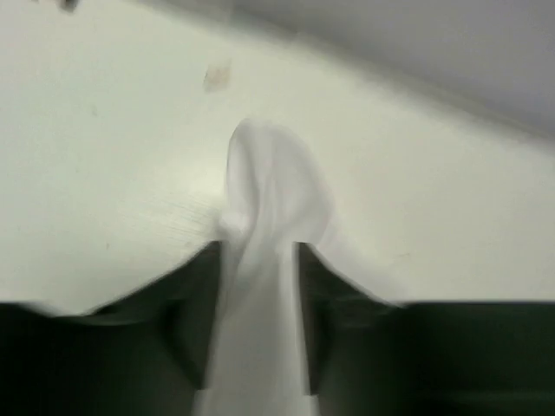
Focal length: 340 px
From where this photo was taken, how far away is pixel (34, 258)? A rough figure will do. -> 28 centimetres
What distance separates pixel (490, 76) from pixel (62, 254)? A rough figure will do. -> 45 centimetres
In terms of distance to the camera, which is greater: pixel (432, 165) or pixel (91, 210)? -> Pixel (432, 165)
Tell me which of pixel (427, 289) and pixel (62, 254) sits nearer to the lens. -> Pixel (62, 254)
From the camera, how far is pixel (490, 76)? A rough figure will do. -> 36 centimetres
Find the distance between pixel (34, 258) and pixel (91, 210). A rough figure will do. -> 6 centimetres
